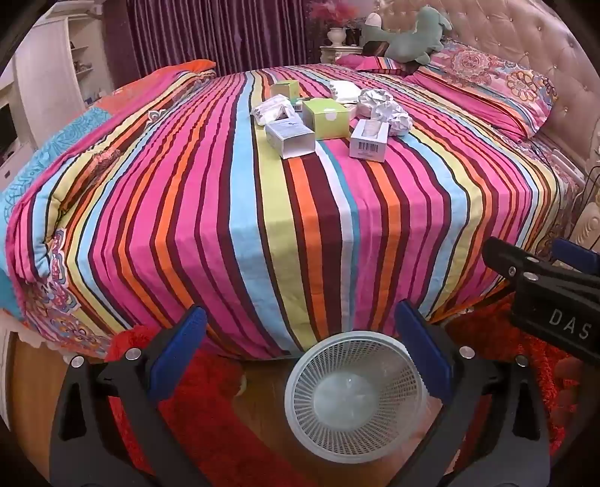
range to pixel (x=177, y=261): 9.4 in
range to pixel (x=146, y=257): 9.2 in
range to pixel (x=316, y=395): 19.7 in
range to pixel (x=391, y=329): 17.0 in
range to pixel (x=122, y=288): 9.6 in
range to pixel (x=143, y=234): 9.4 in
